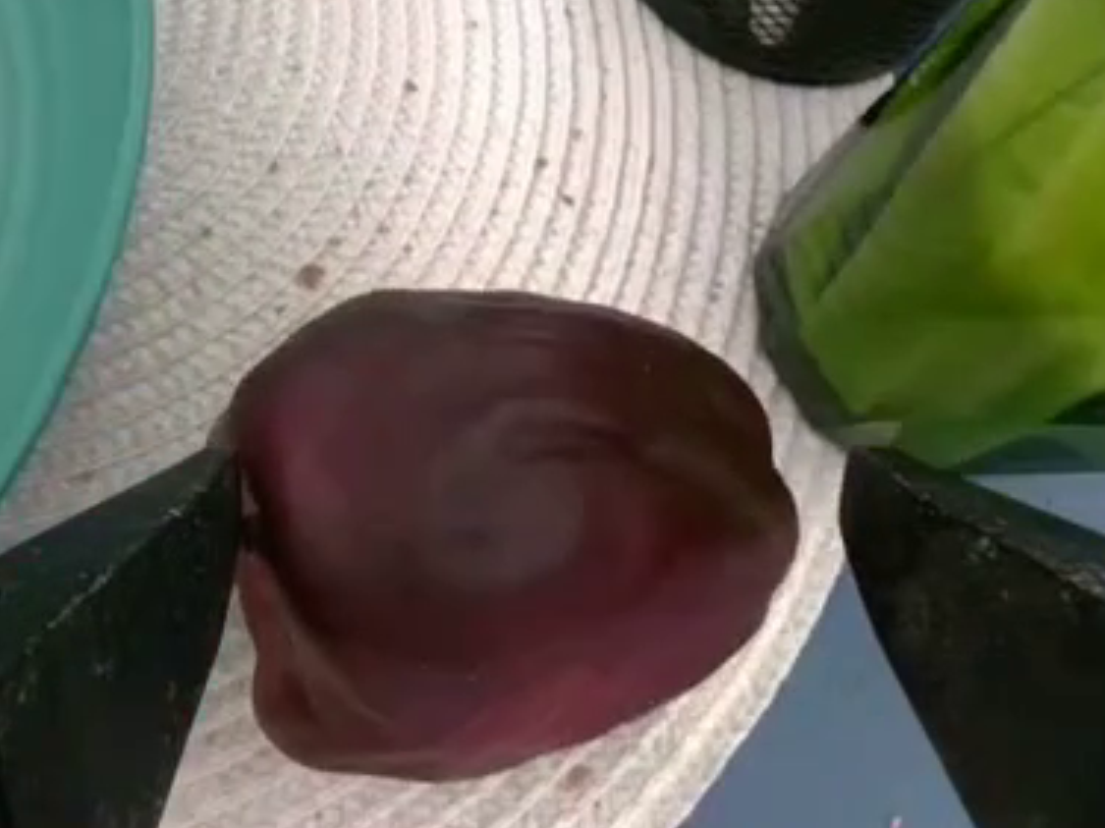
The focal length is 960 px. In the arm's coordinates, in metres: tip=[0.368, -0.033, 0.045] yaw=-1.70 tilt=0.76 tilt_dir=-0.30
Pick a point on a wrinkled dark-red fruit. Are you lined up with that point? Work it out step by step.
Wrinkled dark-red fruit: pixel (508, 525)
Going straight down, the gripper lands at: (539, 483)
Offset right in the picture ≈ -0.005 m
Offset up in the picture ≈ -0.006 m
Picture right, in the arm's axes = (cos(yaw), sin(yaw)) = (cos(-1.70), sin(-1.70)) = (-0.129, -0.992)
Picture up, in the arm's axes = (-sin(yaw), cos(yaw)) = (0.992, -0.129)
Move = offset right * picture right + offset up * picture up = -0.005 * (-0.129, -0.992) + (-0.006) * (0.992, -0.129) = (-0.005, 0.006) m
Goal = tip + move = (0.368, -0.033) + (-0.005, 0.006) = (0.363, -0.027) m
Distance to move = sqrt((-0.005)^2 + 0.006^2) = 0.008 m
Lined up (within 0.02 m)? 0.008 < 0.02, so yes
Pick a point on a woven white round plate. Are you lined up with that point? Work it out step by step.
Woven white round plate: pixel (387, 81)
Going straight down, the gripper lands at: (539, 483)
Offset right in the picture ≈ -0.014 m
Offset up in the picture ≈ 0.088 m
Picture right, in the arm's axes = (cos(yaw), sin(yaw)) = (cos(-1.70), sin(-1.70)) = (-0.129, -0.992)
Picture up, in the arm's axes = (-sin(yaw), cos(yaw)) = (0.992, -0.129)
Move = offset right * picture right + offset up * picture up = -0.014 * (-0.129, -0.992) + 0.088 * (0.992, -0.129) = (0.089, 0.003) m
Goal = tip + move = (0.368, -0.033) + (0.089, 0.003) = (0.457, -0.030) m
Distance to move = sqrt(0.089^2 + 0.003^2) = 0.089 m
Lined up (within 0.02 m)? 0.089 >= 0.02, so no
